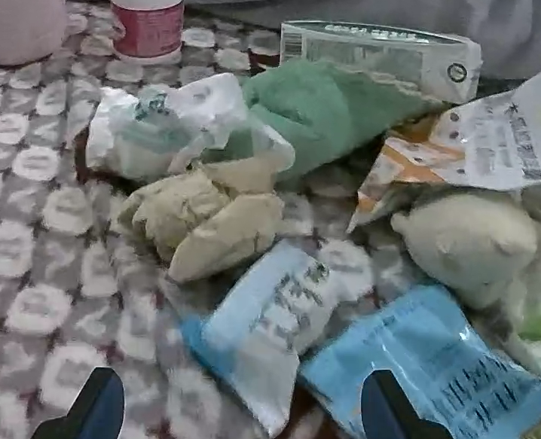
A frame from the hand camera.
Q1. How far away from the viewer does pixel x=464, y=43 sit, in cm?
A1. 23 cm

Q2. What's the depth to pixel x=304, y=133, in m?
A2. 0.21 m

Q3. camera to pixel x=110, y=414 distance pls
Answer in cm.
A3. 10 cm

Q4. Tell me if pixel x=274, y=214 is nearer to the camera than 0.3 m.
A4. Yep

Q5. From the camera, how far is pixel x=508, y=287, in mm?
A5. 199 mm

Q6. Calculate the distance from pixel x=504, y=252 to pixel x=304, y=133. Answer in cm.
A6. 10 cm

